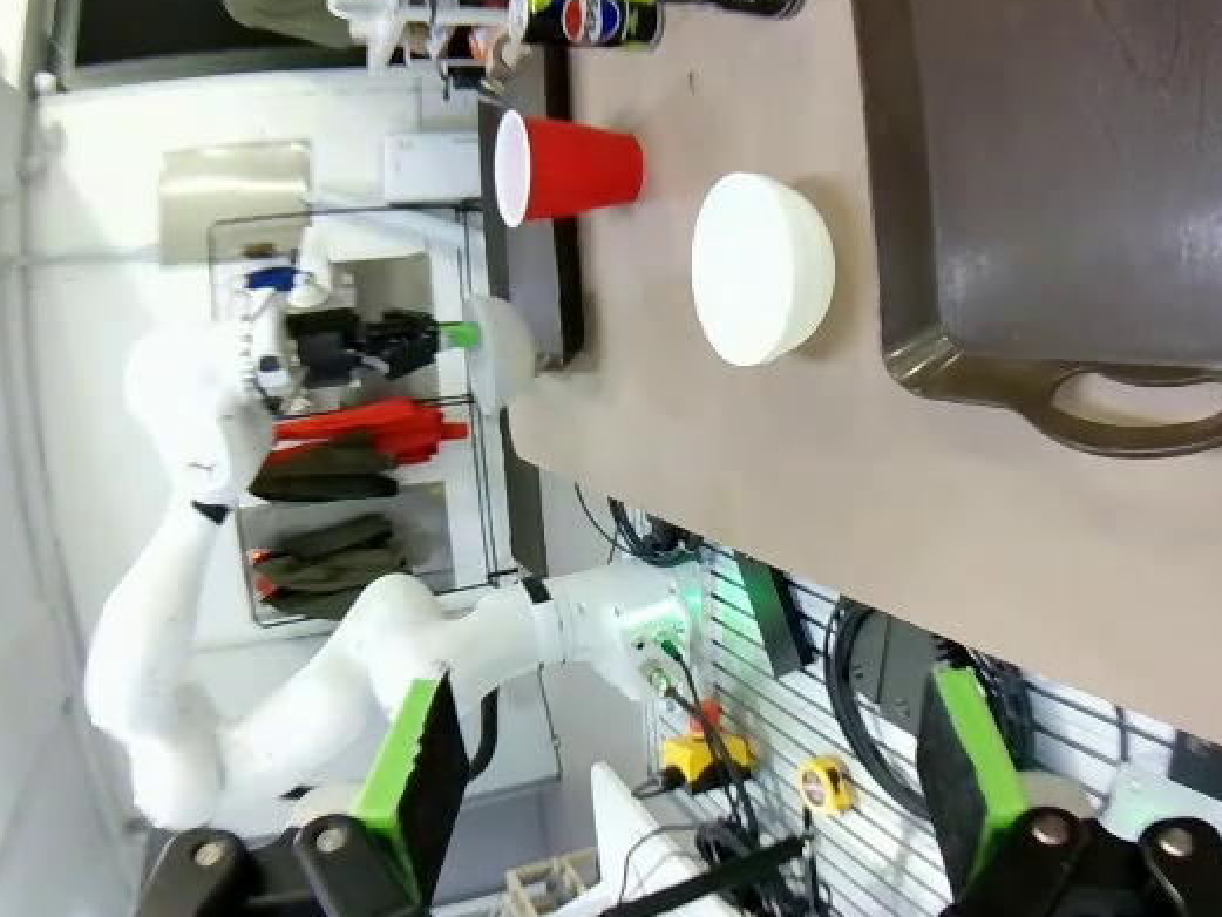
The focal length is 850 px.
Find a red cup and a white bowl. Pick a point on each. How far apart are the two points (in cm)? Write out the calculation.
Red cup: at (559, 170), depth ≈ 64.4 cm
White bowl: at (763, 245), depth ≈ 46.3 cm
Offset in the image plane ≈ 17.8 cm
Depth offset = 64.4 - 46.3 = 18.1 cm
Straight-line distance = √(offset in the image plane² + depth offset²) = √(17.8² + 18.1²) = 25.4 cm
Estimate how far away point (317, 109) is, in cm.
364.0
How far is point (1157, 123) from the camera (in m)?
0.28
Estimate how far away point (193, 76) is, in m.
3.35
